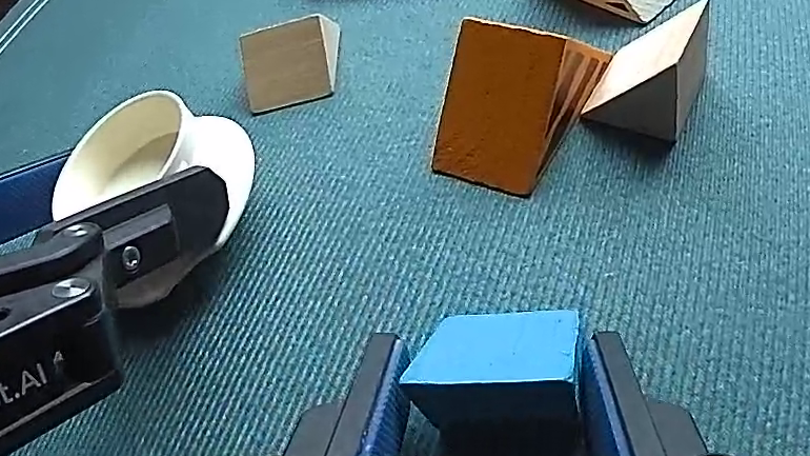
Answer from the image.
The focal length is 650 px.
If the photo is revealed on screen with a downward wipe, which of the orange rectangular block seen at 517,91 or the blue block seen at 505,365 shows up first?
the orange rectangular block
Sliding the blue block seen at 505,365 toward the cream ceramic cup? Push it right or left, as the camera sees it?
left
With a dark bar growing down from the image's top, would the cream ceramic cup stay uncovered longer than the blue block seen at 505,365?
no
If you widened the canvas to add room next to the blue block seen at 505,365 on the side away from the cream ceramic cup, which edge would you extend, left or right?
right
